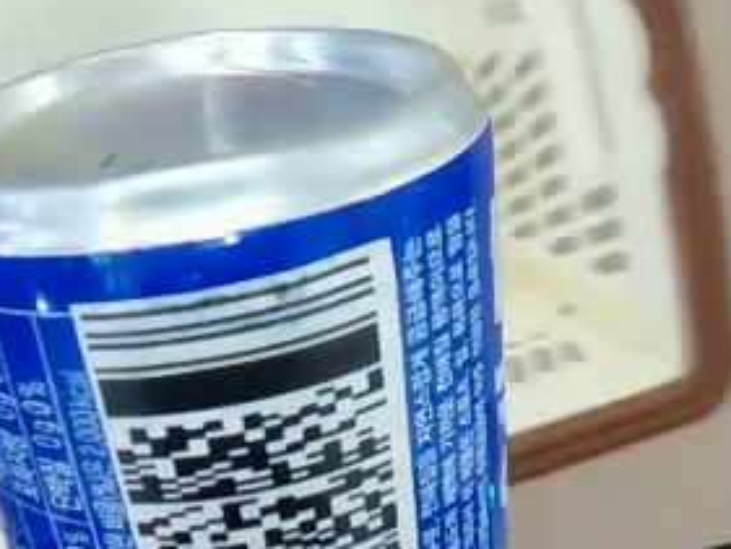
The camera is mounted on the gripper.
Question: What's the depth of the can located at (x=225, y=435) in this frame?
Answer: Around 79mm.

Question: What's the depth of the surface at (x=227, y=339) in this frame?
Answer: Around 76mm.

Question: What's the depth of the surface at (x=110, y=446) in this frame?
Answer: Around 79mm.

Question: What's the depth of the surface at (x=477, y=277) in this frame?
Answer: Around 91mm.

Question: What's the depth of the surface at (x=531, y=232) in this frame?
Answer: Around 376mm.

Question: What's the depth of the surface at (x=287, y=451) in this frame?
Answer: Around 81mm.

